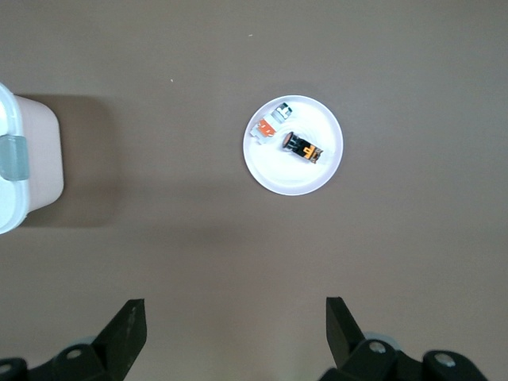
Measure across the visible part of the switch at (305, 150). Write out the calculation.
Real size ≈ 7.2 cm
Endpoints: (285, 138), (318, 158)
Apparent size = √((318 − 285)² + (158 − 138)²) = 39 px
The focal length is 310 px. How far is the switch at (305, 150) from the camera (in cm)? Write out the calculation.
Distance = focal length × real size / apparent size = 310 × 7.2 / 39 = 57.2 cm
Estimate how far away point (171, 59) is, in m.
0.566
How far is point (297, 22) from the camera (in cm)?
55.3
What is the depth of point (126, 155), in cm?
59.4
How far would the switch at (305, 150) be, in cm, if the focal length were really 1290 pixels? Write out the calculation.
Distance = focal length × real size / apparent size = 1290 × 7.2 / 39 = 238.2 cm
